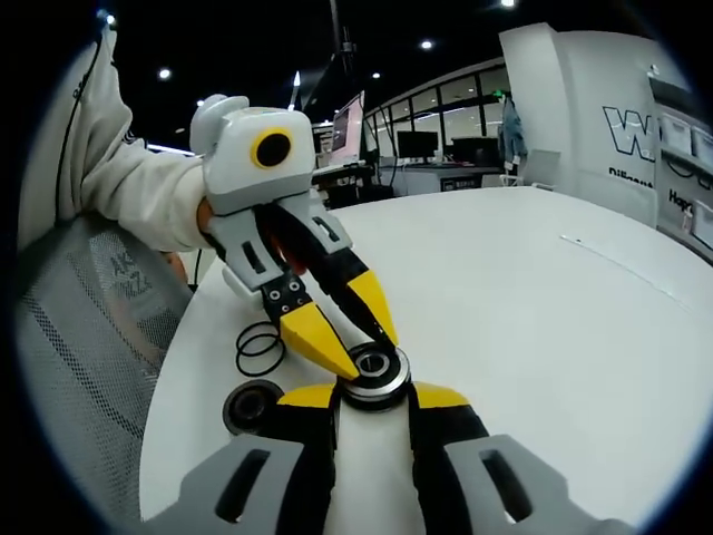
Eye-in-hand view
Measure the straight-line distance from pixel (x=242, y=409) to pixel (x=183, y=290). Answer in centimetres. Answer: Approximately 25.5cm.
Need depth of pixel (x=379, y=426) from the camera. Answer in centimetres. Answer: Approximately 10.6cm.
what is the distance from camera to pixel (x=183, y=290) minus the distance to pixel (x=216, y=239)
Answer in centimetres. Answer: Approximately 13.1cm.
